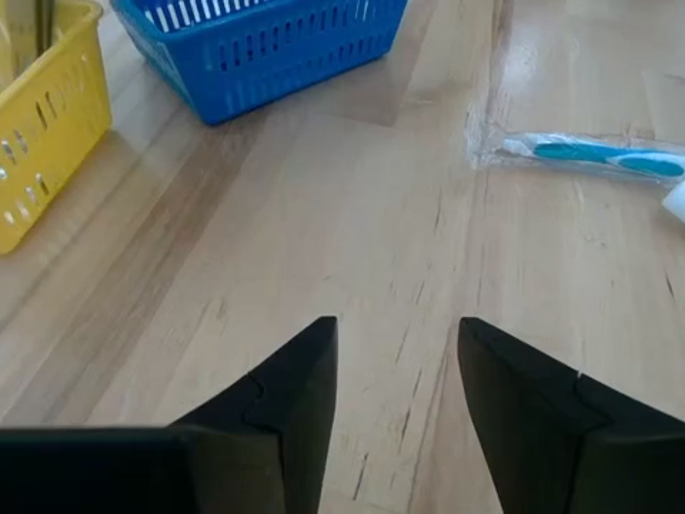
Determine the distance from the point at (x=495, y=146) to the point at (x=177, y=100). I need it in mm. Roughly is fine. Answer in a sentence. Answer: I'd say 175 mm.
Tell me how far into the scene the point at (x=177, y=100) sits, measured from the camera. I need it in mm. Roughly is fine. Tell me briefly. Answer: Looks like 259 mm.
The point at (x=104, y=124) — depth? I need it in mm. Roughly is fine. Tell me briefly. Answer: Somewhere near 234 mm.
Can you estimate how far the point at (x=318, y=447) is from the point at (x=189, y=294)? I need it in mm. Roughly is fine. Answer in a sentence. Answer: It comes to 117 mm.
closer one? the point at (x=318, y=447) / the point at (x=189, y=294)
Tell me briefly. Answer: Going with the point at (x=318, y=447).
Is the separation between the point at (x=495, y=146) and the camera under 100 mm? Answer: no
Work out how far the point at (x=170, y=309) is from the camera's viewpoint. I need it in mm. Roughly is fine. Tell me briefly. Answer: Depth: 181 mm.
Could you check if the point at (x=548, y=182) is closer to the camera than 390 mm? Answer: yes
